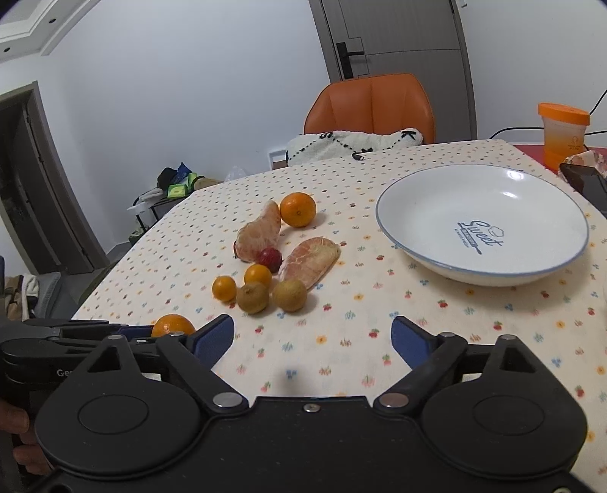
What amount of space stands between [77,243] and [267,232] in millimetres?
2998

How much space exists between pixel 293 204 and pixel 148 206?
1.999 m

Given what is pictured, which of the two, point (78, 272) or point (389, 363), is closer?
point (389, 363)

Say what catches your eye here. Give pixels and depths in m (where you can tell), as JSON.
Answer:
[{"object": "bowl", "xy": [383, 212], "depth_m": 0.252}, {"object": "held mandarin", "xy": [173, 325]}]

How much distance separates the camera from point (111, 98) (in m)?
1.582

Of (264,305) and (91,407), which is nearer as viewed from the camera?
(91,407)

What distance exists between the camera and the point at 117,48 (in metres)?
1.345

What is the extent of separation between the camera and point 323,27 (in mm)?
1289

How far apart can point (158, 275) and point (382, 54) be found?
168.9 cm

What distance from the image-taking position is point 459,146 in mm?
485

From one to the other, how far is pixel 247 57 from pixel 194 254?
1649mm

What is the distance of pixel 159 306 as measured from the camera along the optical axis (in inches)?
10.85

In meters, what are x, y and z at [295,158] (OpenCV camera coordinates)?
(-0.056, -0.319, 0.940)

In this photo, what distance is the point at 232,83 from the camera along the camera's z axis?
1.545 metres

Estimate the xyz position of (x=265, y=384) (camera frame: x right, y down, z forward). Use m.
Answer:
(-0.031, 0.089, 0.173)

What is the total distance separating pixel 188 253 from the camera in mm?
364

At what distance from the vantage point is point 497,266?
0.200 m

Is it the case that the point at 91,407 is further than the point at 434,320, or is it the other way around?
the point at 434,320
